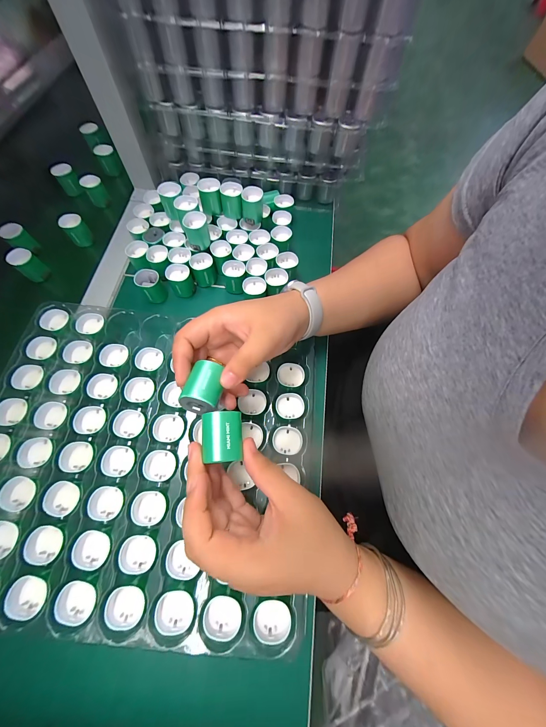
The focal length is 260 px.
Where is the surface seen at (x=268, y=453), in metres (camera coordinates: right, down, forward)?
(-0.004, 0.090, 0.262)

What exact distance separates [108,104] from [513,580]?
60.6 centimetres

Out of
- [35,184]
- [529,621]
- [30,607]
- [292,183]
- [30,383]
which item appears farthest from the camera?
[35,184]

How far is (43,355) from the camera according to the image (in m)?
0.30

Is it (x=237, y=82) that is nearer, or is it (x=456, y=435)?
(x=456, y=435)

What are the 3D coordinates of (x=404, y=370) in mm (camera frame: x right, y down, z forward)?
(105, 6, 209)

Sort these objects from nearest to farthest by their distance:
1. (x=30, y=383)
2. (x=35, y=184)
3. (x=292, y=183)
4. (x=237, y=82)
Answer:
1. (x=30, y=383)
2. (x=237, y=82)
3. (x=292, y=183)
4. (x=35, y=184)

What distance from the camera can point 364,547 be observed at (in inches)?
8.93

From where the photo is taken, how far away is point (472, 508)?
0.16 m

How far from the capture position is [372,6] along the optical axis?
26.3cm

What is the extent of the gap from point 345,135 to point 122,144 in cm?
32.5

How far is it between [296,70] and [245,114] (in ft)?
0.25

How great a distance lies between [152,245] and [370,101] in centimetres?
32.9

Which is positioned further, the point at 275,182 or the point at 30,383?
the point at 275,182

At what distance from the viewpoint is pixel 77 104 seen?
0.81 m

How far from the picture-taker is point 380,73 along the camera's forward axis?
1.012 ft

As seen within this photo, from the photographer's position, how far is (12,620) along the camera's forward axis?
0.664ft

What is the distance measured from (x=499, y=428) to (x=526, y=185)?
14.9 cm

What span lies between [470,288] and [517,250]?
0.101 ft

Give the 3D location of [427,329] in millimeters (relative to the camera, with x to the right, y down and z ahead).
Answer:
(120, -27, 204)

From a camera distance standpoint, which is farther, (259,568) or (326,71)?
(326,71)

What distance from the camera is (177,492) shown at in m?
0.24

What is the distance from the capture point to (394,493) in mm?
206
